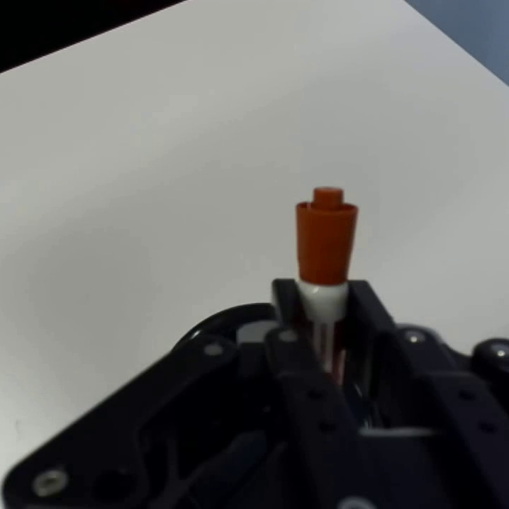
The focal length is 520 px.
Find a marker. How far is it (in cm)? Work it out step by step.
Location: (325, 215)
Edges: (297, 282), (347, 286)
Apparent size = sqrt((347 - 297)^2 + (286 - 282)^2) = 50 px
True size ≈ 1.5 cm
Depth = focal length * true size / apparent size = 520 * 1.5 / 50 = 15.6 cm
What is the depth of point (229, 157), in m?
0.385
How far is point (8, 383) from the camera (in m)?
0.304
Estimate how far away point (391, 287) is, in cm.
34.1
